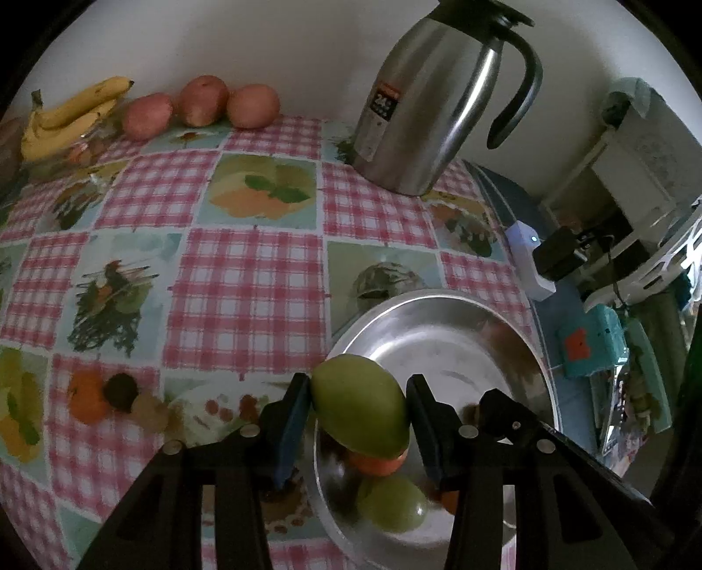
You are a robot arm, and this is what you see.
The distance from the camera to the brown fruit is 11.9 centimeters.
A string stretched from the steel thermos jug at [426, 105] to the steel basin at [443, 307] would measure 20.1 centimeters.
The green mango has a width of 3.7 centimeters.
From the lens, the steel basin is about 21.2 centimeters away.
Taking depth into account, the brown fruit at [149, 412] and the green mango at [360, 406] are 13.1 centimeters apart.
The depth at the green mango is 9.7 centimeters.
